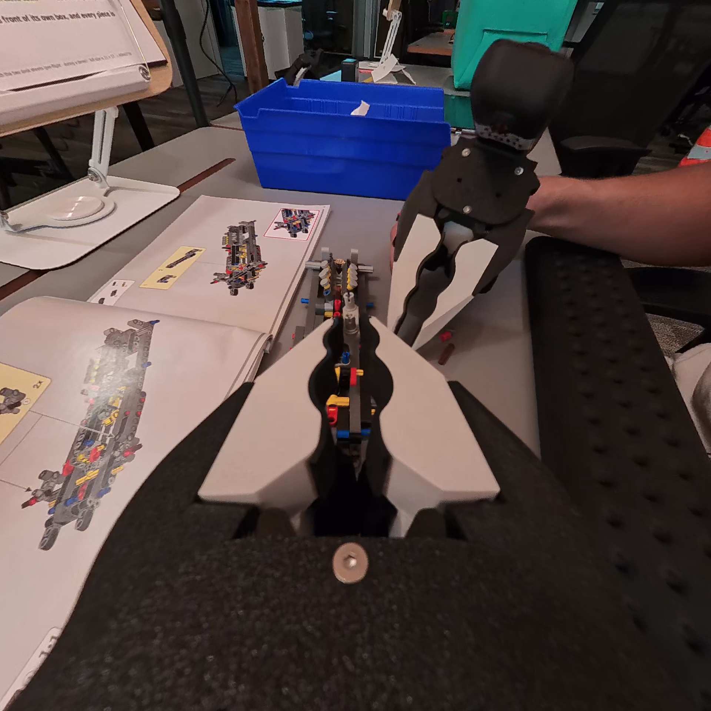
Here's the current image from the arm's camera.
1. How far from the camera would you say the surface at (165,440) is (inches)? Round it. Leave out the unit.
8
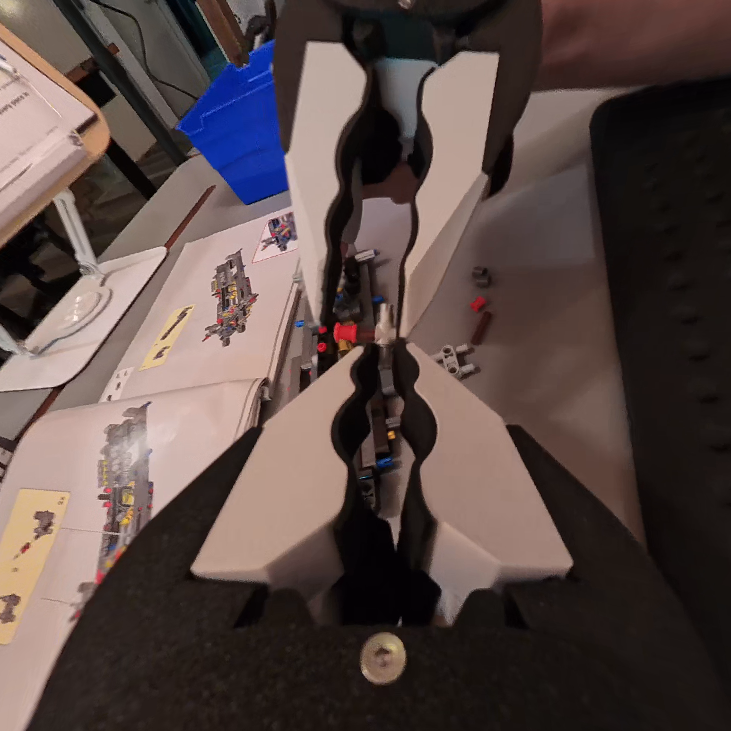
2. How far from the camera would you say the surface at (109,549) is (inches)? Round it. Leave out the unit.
10
